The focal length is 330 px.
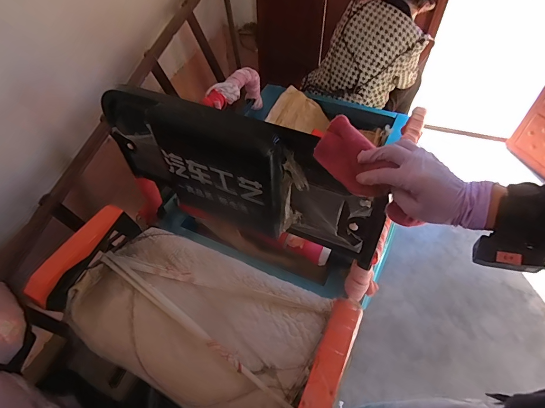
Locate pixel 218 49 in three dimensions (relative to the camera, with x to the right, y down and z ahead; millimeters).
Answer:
(-346, -993, 2145)

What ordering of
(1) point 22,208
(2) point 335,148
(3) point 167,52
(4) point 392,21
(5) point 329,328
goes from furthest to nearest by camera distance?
(3) point 167,52 → (4) point 392,21 → (1) point 22,208 → (5) point 329,328 → (2) point 335,148

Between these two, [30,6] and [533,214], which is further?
[30,6]

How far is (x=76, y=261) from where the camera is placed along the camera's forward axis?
2.514 feet

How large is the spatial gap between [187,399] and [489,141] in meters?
2.150

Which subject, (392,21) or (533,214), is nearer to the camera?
(533,214)

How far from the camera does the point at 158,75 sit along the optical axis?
4.653 ft

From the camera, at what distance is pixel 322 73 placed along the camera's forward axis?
1.518m

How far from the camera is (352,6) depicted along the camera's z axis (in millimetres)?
1373

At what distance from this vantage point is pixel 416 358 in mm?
1284

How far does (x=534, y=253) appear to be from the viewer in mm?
385

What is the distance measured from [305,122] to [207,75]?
0.812 meters

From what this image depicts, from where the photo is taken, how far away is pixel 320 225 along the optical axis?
24.83 inches

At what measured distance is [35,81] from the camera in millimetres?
1197

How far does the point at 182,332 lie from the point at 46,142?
0.958 m

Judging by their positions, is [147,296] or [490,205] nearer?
[490,205]

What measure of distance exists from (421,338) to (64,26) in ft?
6.093

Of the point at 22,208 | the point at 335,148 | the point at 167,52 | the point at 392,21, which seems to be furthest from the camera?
the point at 167,52

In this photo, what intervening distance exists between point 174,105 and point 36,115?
0.942 metres

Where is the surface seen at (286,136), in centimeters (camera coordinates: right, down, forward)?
(2.2, -10.9, 53.9)

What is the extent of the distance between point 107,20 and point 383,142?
1238 mm

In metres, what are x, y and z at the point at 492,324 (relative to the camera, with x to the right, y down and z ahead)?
(0.925, 0.508, 1.403)

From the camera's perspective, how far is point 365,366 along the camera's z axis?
1.232 m
